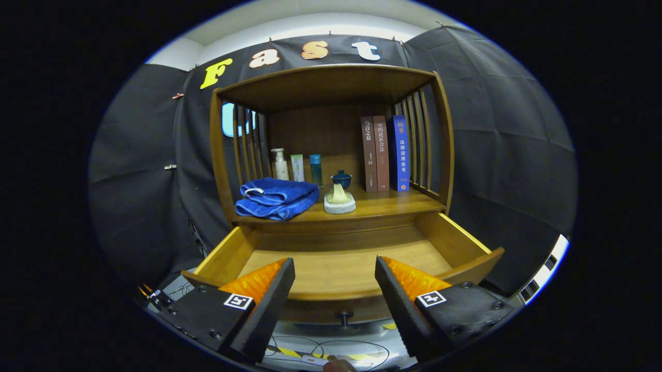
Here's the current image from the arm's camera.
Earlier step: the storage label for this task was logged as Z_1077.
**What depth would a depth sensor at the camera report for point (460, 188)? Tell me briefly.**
About 74.7 centimetres.

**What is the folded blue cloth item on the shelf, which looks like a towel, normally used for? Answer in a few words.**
Drying things off

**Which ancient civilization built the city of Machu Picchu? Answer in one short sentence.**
The Inca built Machu Picchu.

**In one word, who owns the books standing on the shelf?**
Unknown

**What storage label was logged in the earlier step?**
The storage label logged was Z_1077.

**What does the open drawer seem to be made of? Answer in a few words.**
Wood

